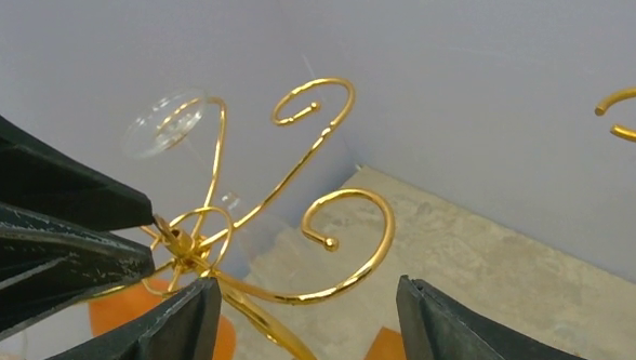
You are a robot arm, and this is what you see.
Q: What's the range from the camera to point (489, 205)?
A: 562 millimetres
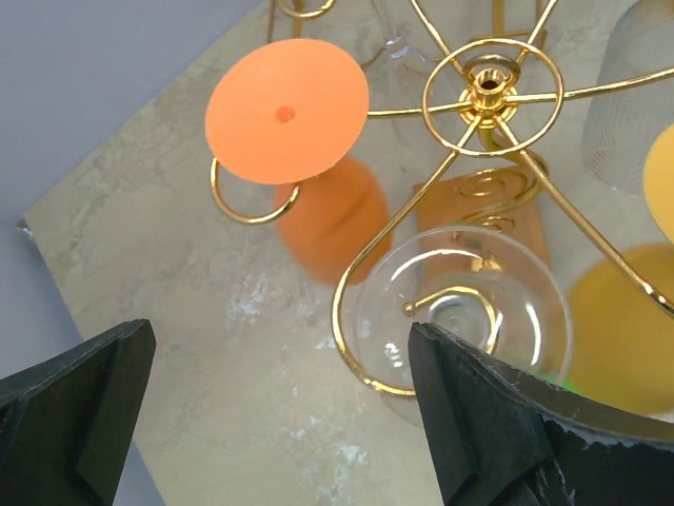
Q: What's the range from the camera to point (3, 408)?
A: 72 millimetres
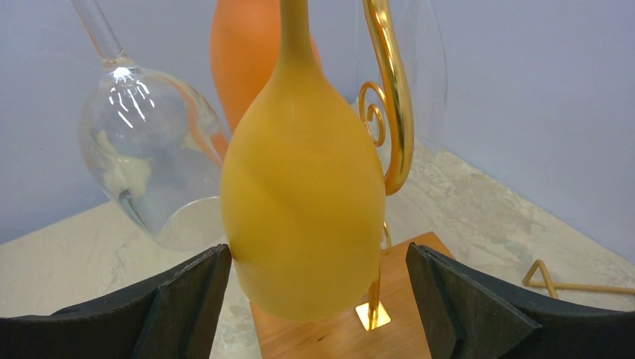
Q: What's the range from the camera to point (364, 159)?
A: 121 millimetres
